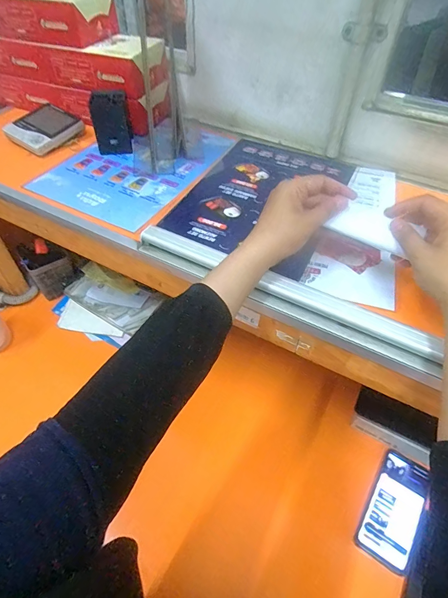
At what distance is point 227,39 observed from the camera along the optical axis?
598 mm

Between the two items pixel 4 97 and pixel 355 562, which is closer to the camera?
pixel 355 562

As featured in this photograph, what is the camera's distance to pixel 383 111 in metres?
0.554

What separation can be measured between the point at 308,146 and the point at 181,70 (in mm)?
281

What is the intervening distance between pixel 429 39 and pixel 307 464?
3.152 feet

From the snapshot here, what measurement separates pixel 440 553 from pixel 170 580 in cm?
41.5

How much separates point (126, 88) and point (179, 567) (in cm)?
76.5

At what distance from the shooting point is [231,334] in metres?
0.719

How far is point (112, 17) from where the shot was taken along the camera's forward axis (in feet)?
2.108

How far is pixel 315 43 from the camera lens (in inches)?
21.24

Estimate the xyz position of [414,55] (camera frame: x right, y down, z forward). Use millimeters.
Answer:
(445, -568, 841)

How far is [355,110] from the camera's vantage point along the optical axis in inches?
22.16

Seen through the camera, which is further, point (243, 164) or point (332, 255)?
point (243, 164)

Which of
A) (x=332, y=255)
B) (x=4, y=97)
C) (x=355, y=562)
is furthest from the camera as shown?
(x=4, y=97)

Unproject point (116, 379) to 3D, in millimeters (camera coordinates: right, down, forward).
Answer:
(-98, 73, 328)

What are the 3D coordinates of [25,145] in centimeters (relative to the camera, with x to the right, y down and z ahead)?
(-33.8, -26.0, 61.2)

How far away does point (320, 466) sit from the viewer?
25.48 inches

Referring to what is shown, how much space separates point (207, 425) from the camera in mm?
663

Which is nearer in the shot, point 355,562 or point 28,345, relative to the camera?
point 355,562

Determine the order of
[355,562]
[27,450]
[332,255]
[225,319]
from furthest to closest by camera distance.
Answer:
[355,562], [332,255], [225,319], [27,450]

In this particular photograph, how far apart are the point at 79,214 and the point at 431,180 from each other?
1.792 feet

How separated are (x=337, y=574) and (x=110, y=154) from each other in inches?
29.92

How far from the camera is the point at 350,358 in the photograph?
1.294ft
